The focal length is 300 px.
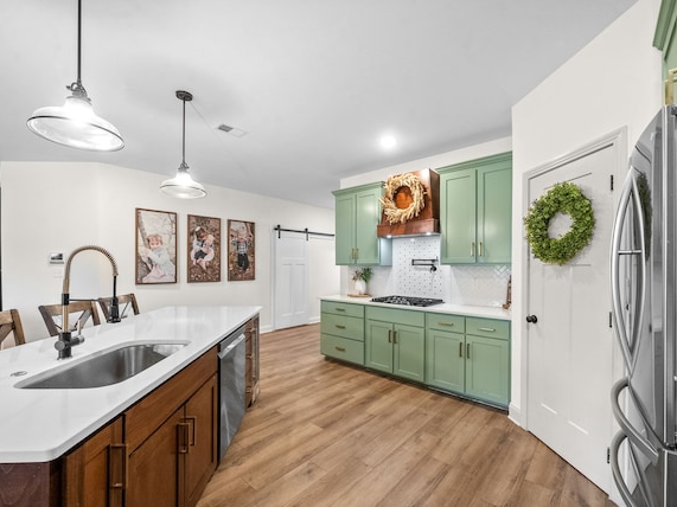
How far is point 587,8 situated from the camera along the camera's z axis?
156 centimetres

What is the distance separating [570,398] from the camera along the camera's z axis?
1.97m

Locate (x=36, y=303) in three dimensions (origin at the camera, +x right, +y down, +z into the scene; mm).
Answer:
(-3878, 647, 3980)

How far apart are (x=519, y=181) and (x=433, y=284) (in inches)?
63.1

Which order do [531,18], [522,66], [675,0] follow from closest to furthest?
[675,0], [531,18], [522,66]

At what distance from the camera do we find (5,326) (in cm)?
174

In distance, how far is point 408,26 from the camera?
1.70 metres

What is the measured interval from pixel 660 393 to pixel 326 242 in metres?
6.43

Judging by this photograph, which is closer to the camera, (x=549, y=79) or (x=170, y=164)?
(x=549, y=79)

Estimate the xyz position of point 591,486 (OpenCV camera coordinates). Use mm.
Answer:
(1526, 1405, 1777)

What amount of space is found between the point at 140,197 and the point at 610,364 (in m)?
5.40

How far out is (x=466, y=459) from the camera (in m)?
2.06

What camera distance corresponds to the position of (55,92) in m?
2.40

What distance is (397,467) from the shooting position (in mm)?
2000

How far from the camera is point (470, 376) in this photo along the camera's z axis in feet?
9.32

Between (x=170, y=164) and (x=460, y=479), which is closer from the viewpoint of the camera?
(x=460, y=479)

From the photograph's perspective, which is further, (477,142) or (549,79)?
(477,142)

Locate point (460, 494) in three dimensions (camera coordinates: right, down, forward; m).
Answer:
(0.72, 1.42, 1.75)

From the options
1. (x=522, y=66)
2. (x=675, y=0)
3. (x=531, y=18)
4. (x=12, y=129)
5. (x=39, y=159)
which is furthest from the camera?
(x=39, y=159)

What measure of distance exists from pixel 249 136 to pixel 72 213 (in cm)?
276

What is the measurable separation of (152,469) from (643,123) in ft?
9.13

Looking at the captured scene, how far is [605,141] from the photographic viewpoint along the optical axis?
1.73 metres

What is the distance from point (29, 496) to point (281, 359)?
3.54 m
